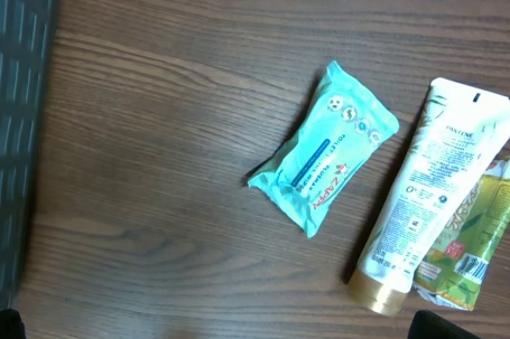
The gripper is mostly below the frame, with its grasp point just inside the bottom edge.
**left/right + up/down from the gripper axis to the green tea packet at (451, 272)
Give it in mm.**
Move 202 millimetres right and 114 millimetres down.

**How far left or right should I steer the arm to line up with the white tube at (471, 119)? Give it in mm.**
Probably 224 millimetres right.

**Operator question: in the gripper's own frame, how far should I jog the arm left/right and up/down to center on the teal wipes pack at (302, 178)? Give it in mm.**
Shift 78 millimetres right and 46 millimetres down.

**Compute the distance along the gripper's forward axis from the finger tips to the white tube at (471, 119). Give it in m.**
Close to 0.238 metres.

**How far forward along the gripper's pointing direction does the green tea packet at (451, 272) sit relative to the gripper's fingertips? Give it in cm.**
I'd say 17.6 centimetres.

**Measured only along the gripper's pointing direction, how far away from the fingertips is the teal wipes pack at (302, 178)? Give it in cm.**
Approx. 21.7 centimetres.

